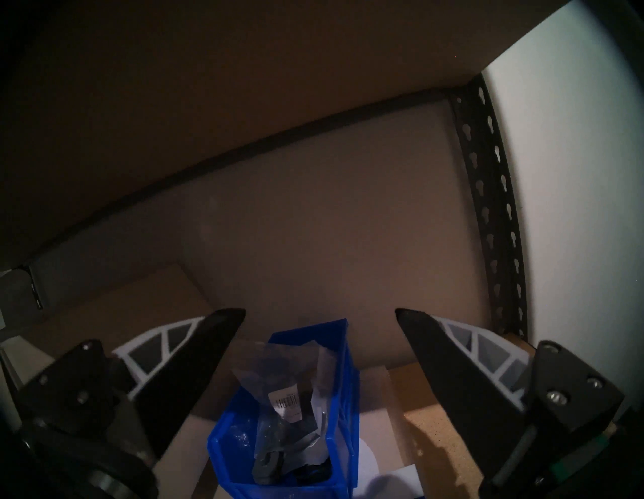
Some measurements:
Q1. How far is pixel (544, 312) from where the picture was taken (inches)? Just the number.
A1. 13.9

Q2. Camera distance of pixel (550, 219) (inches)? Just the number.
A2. 12.9

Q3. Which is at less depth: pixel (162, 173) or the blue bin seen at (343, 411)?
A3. blue bin seen at (343, 411)

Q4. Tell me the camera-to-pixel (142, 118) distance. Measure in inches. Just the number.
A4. 5.7

